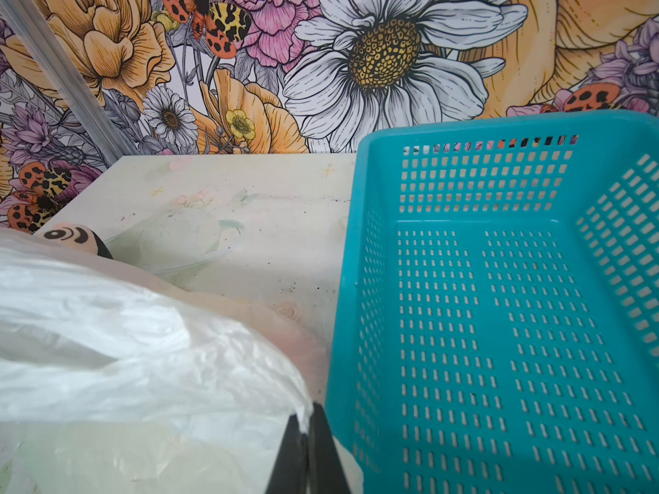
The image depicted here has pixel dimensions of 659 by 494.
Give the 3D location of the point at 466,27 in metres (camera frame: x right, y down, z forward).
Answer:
(0.177, -0.266, 0.388)

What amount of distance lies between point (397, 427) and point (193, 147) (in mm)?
638

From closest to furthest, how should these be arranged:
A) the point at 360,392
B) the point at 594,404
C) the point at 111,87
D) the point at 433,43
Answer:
the point at 360,392, the point at 594,404, the point at 433,43, the point at 111,87

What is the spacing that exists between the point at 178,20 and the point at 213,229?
1.061 ft

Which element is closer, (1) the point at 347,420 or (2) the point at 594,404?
(1) the point at 347,420

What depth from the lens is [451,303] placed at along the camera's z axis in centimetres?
29.4

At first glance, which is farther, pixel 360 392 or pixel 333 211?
pixel 333 211

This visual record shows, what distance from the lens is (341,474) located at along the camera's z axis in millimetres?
63

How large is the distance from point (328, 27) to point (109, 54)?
16.81 inches

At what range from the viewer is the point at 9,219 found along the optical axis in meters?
0.479

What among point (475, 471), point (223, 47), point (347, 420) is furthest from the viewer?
point (223, 47)

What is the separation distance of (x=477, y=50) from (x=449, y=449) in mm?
446

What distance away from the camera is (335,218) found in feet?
1.352

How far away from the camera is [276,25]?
16.75 inches

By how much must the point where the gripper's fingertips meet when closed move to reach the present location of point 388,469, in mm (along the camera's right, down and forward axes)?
(51, 102, 114)

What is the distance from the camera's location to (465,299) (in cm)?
29.8

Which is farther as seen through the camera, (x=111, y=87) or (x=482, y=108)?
(x=111, y=87)

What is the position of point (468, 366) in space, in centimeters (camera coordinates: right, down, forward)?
(12.2, 9.9, 25.2)

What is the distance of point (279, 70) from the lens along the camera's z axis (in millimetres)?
467

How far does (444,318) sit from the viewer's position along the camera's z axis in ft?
0.930

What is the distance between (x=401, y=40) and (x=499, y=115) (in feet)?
0.598

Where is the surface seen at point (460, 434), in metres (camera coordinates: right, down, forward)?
(0.101, 0.137, 0.219)

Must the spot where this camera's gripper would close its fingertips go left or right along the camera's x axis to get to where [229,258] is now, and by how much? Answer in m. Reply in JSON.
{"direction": "left", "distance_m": 0.134}

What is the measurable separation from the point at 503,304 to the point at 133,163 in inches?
28.39

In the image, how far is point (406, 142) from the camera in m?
0.328

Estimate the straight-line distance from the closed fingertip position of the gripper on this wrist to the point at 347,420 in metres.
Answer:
0.067

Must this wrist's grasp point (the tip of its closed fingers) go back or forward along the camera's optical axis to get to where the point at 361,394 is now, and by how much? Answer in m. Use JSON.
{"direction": "forward", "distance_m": 0.090}
